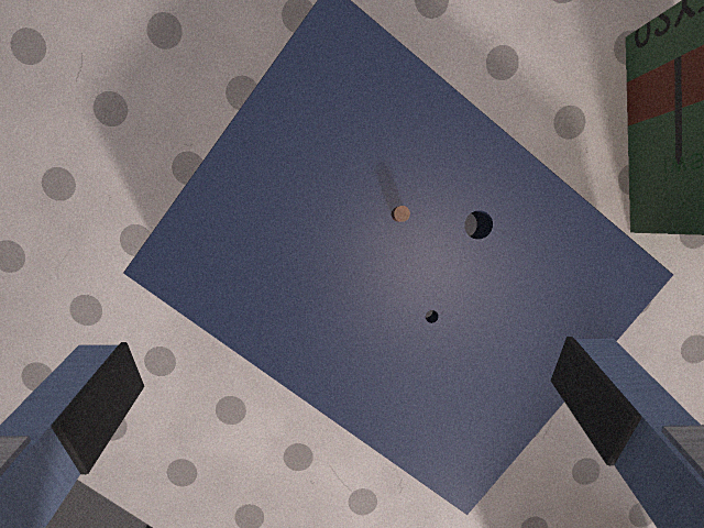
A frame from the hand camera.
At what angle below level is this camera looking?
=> 83°
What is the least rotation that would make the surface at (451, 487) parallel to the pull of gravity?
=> 90°
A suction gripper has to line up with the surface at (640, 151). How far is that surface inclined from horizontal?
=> 90°
